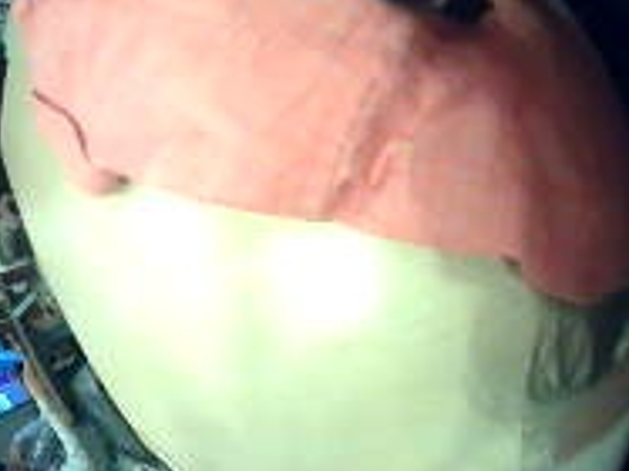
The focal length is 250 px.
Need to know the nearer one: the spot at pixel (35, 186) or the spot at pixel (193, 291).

The spot at pixel (193, 291).

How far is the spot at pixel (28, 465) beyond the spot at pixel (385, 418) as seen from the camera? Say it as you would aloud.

Fifteen centimetres.

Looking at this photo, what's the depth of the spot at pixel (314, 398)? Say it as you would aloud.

Twelve centimetres.

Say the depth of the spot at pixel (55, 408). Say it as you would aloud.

Forty-two centimetres.

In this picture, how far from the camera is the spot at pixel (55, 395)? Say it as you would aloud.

Forty-five centimetres.

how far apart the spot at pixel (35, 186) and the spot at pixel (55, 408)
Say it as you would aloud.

Ninety-one centimetres.

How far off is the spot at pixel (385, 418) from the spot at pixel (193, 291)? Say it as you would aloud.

Twelve centimetres.

